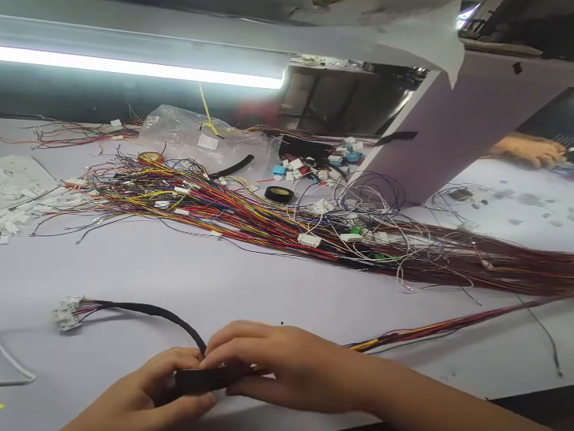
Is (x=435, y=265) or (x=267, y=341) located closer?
(x=267, y=341)

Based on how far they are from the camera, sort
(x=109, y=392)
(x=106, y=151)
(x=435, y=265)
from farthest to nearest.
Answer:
(x=106, y=151)
(x=435, y=265)
(x=109, y=392)

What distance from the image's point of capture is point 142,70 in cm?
21.2

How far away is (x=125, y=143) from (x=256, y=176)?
36.6 centimetres

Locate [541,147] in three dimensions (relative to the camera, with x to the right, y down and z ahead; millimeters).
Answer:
(834, -299, 1026)

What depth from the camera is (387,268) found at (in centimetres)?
46.2

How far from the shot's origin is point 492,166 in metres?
1.025

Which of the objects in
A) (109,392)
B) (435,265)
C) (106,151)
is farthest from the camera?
(106,151)

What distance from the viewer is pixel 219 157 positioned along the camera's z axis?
24.04 inches

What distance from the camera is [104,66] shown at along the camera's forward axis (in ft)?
0.661

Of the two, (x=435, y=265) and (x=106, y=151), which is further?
(x=106, y=151)

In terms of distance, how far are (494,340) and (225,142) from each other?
0.712m

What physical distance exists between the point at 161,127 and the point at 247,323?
0.626 meters

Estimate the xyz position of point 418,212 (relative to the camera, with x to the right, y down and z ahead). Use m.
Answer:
(0.300, -0.008, 0.659)

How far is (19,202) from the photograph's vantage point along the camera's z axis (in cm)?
36.7

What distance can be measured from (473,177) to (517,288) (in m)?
0.548

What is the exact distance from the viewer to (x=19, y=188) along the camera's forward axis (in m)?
0.390

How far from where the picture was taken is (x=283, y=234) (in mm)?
461

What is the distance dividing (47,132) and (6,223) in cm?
40.8

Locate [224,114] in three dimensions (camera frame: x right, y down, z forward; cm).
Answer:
(-44.9, -92.4, 171.4)

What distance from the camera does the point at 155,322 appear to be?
0.296 m

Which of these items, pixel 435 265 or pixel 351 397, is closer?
pixel 351 397

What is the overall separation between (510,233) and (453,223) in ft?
0.446
